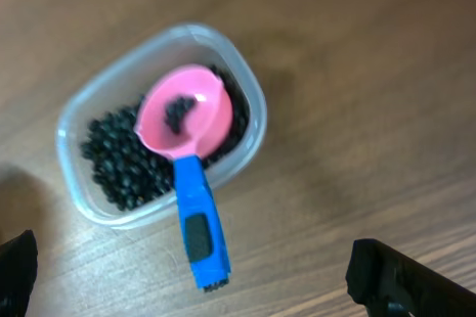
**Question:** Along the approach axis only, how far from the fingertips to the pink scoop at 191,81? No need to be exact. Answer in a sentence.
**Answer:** For the fingertips to be even with the pink scoop at 191,81, the arm must advance 0.19 m.

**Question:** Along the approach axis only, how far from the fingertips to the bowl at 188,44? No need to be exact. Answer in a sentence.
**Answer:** For the fingertips to be even with the bowl at 188,44, the arm must advance 0.19 m.

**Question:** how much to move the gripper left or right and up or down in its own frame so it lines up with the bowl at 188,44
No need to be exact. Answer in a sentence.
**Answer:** In the gripper frame, pointing the fingers straight at the bowl at 188,44 calls for a shift of 0.01 m left and 0.03 m up.

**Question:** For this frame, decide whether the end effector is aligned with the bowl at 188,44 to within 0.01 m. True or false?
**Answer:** False.

